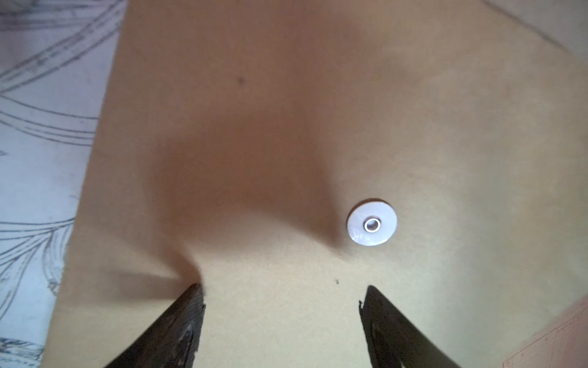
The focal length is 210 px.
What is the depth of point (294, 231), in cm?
9.9
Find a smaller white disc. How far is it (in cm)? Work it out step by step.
Pixel: (372, 221)
Edge pixels: (347, 227), (397, 219)
Size in the image = sqrt((397 - 347)^2 + (227 - 219)^2) = 51 px
Actual size ≈ 2.7 cm
Depth = focal length * actual size / size in the image = 210 * 2.7 / 51 = 11.1 cm
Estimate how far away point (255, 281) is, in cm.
10.4
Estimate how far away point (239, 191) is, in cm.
8.7
